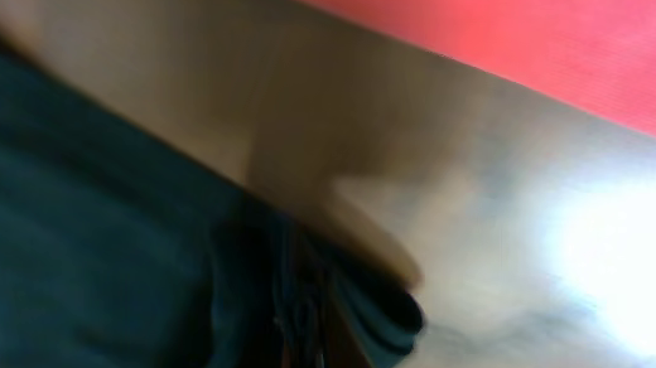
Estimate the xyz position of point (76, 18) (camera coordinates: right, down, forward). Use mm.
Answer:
(-92, -61, 142)

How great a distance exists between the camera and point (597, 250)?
116 mm

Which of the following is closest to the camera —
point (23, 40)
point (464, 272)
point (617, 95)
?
point (617, 95)

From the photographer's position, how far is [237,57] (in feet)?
0.422

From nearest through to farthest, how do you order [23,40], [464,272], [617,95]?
[617,95] < [464,272] < [23,40]

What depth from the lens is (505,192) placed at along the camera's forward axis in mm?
118

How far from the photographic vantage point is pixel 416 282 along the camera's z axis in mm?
135

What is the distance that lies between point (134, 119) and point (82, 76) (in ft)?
0.089

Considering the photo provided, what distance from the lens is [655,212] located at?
0.358 ft

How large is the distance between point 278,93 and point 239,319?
8.7cm

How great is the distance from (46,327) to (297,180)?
0.168m

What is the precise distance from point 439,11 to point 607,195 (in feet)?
0.213

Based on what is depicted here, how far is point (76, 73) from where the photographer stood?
0.150 m

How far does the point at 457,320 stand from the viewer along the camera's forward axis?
13.5 centimetres

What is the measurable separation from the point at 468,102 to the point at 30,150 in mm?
174

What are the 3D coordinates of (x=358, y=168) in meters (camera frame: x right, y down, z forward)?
(0.009, -0.005, 0.129)

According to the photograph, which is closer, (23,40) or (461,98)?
(461,98)

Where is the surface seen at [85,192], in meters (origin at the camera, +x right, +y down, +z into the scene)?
(-0.102, 0.003, 0.165)

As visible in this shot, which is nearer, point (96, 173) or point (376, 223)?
point (376, 223)

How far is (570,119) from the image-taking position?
0.354 ft

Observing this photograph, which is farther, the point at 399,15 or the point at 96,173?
the point at 96,173

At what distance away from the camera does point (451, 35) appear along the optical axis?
0.109m

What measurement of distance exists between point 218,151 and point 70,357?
15.1 cm
